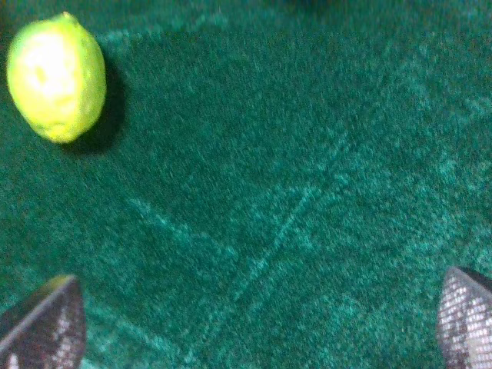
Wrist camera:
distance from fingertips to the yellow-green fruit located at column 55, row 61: 10.1 inches.
